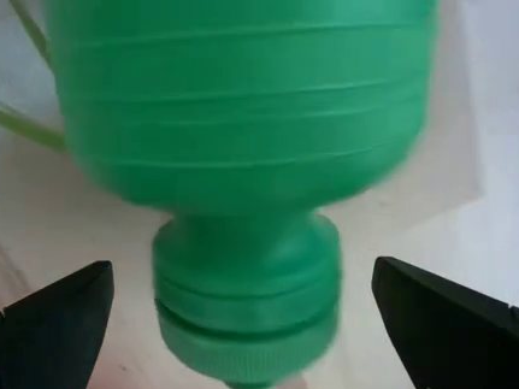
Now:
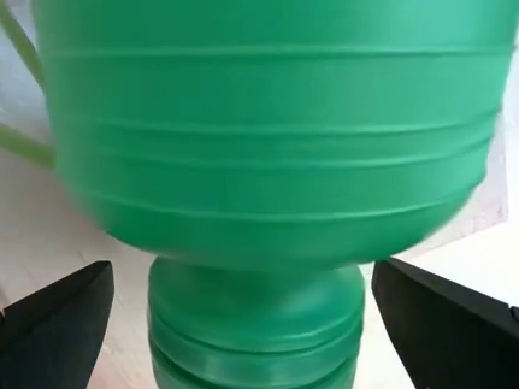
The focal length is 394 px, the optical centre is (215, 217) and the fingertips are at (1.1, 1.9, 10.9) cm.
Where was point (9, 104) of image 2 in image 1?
[25, 95]
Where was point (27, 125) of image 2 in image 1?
[42, 114]
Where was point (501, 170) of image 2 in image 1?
[474, 151]
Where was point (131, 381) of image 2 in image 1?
[138, 355]
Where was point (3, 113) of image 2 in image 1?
[20, 103]
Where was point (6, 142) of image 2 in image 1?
[23, 130]
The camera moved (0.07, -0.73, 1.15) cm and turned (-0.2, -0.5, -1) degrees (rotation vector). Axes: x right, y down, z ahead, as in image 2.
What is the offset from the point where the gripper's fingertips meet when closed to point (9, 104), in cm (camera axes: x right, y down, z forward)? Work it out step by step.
In image 1: (25, 95)
Lens distortion: small
With the camera's turn undone = (25, 95) rotated by (0.2, 0.5, 1) degrees = (31, 91)
Parallax in x = 31 − 9 = 22 px
Pixels from centre = 31 − 215 = -184 px
Depth = (focal length × move right − pixels from centre × move ahead) ÷ parallax = (394 × 0.07 − (-184) × 1.15) ÷ 22 = (27.58 − (-211.6)) ÷ 22 = 239.18 ÷ 22 = 10.9 cm
Right of the camera = (x − centre x) × depth ÷ focal length = (9 − 215) × 10.9 ÷ 394 = -5.7 cm
Down from the camera = (y − centre y) × depth ÷ focal length = (104 − 217) × 10.9 ÷ 394 = -3.1 cm
From the fingertips = (right, down, depth) − fingertips = (-5.7, -3.1, 10.9) − (1.1, 1.9, 10.9) = (-6.8, -5.0, 0.0) cm
If I closed now, would that point be between the fingertips? no
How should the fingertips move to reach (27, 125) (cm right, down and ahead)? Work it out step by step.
In image 1: (42, 114)
Lens distortion: small
With the camera's turn undone = (42, 114) rotated by (0.2, 0.5, 1) degrees = (48, 110)
Parallax in x = 48 − 27 = 21 px
Pixels from centre = 48 − 215 = -167 px
Depth = (focal length × move right − pixels from centre × move ahead) ÷ parallax = (394 × 0.07 − (-167) × 1.15) ÷ 21 = (27.58 − (-192.05)) ÷ 21 = 219.63 ÷ 21 = 10.5 cm
Right of the camera = (x − centre x) × depth ÷ focal length = (27 − 215) × 10.5 ÷ 394 = -5.0 cm
Down from the camera = (y − centre y) × depth ÷ focal length = (125 − 217) × 10.5 ÷ 394 = -2.5 cm
From the fingertips = (right, down, depth) − fingertips = (-5.0, -2.5, 10.5) − (1.1, 1.9, 10.9) = (-6.1, -4.4, -0.4) cm
If I closed now, would that point be between the fingertips? no
